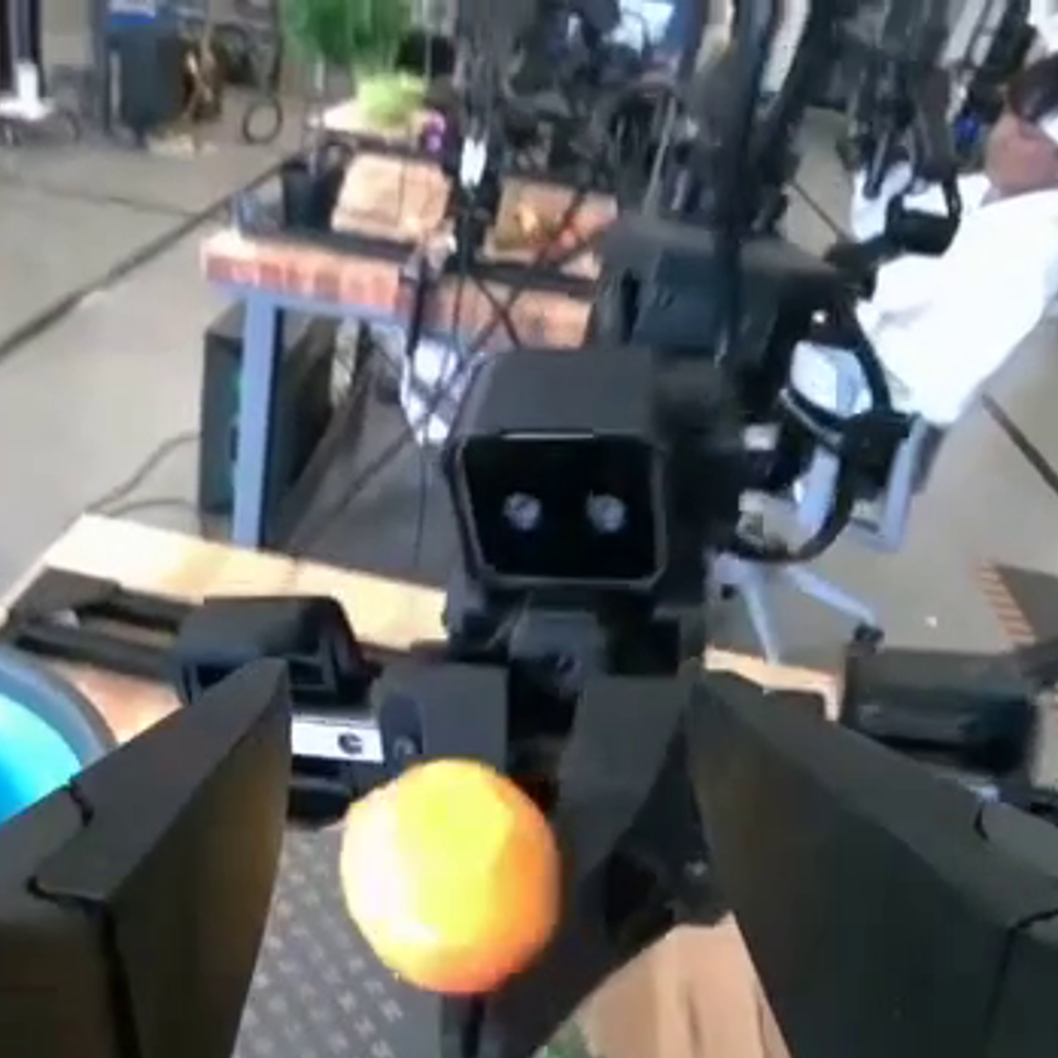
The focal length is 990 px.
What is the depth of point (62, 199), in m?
4.70
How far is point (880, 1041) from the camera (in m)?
0.07
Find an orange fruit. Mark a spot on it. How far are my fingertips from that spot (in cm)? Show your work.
Where the fingertips would meet: pixel (495, 727), depth ≈ 11.0 cm
Orange fruit: pixel (448, 855), depth ≈ 13.8 cm
Ahead = object depth − fingertip depth = 13.8 − 11.0 = 2.8 cm
Right of the fingertips ≈ -0.4 cm
Down from the fingertips ≈ 2.3 cm
Straight-line distance = √(ahead² + right² + down²) = √(2.8² + (-0.4)² + 2.3²) = 3.6 cm
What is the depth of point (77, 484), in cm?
258.3
